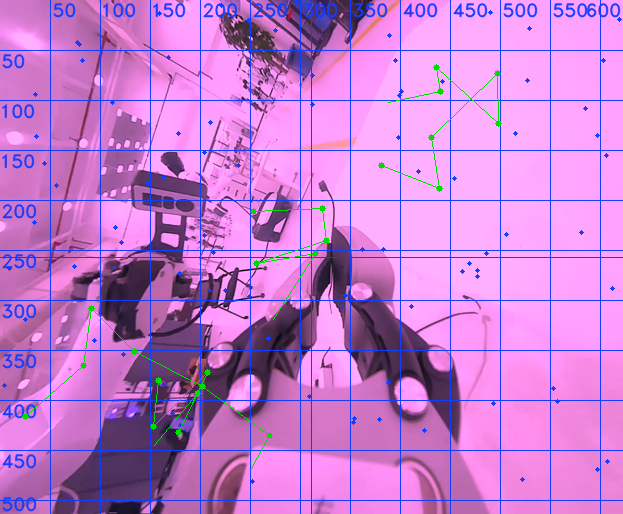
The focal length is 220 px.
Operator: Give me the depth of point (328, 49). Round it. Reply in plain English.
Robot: The distance from the camera to point (328, 49) is 3.9 m.
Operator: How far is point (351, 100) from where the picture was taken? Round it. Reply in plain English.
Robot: The range from the camera to point (351, 100) is 2.4 m.
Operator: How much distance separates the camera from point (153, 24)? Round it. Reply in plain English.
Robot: In this image, the depth of point (153, 24) is roughly 4.9 m.
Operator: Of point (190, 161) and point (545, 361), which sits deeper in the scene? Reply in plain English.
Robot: Looking at point (190, 161) and point (545, 361), the one further back is point (190, 161).
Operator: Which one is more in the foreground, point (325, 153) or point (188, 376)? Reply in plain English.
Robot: Between point (325, 153) and point (188, 376), the one closer to the camera is point (325, 153).
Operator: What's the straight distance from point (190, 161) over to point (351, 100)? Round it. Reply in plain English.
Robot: The real-world distance between point (190, 161) and point (351, 100) is approximately 5.0 m.
